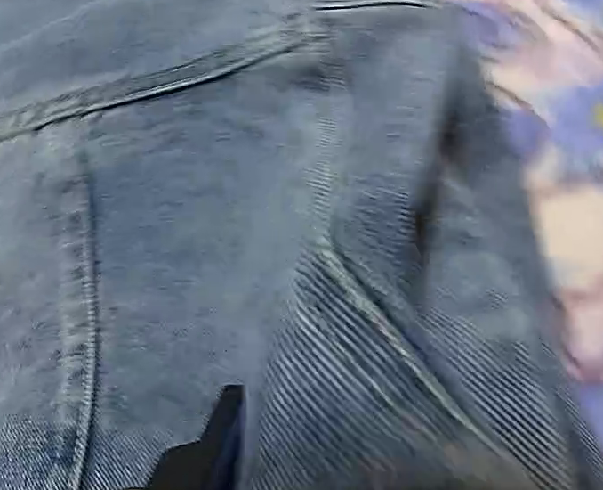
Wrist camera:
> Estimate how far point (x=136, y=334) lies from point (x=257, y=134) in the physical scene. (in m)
0.069 m
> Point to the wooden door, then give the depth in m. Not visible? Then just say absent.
absent
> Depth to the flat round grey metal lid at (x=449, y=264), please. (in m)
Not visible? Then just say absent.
absent
